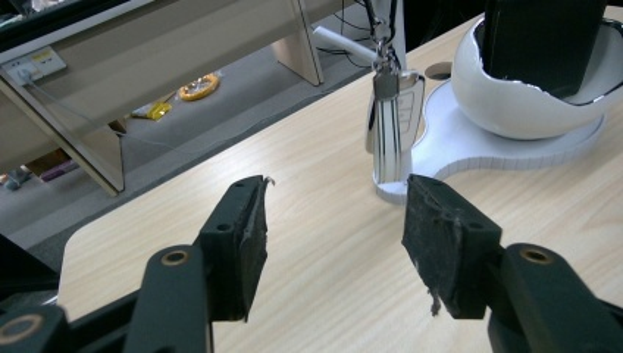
Measured from the camera, point (168, 43) sits behind the key fob located at (407, 108) by 113.9 cm.
Seen from the camera, point (287, 193) lies at a depth of 36.1 cm.
The depth at point (362, 16) is 214.9 cm.
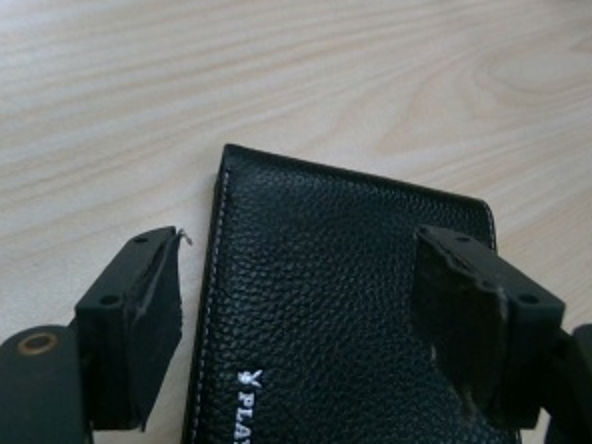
Measured from the camera, point (47, 91) sits behind point (197, 397) by 3.3 cm.
Seen from the camera, the wallet located at (339, 317) lies at a depth of 12.8 cm.
The depth at point (325, 25) is 20.0 cm.
